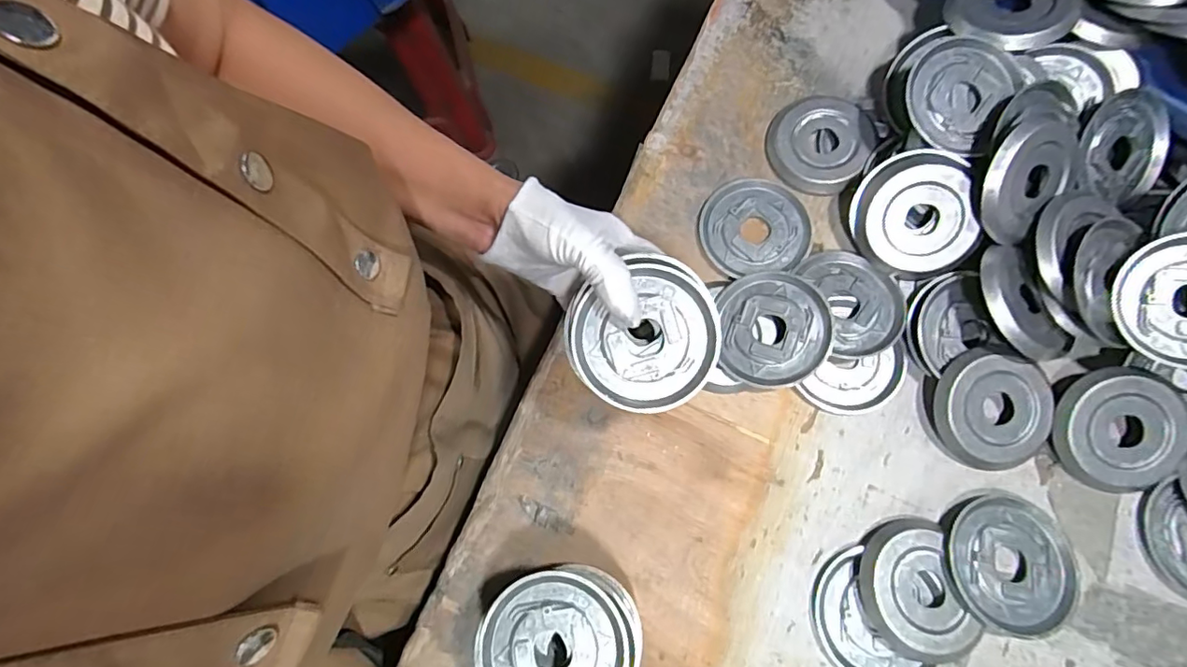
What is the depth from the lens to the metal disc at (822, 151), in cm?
44.4
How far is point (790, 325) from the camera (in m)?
0.399
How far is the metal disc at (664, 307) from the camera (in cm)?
33.0
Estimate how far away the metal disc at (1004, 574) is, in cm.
36.8
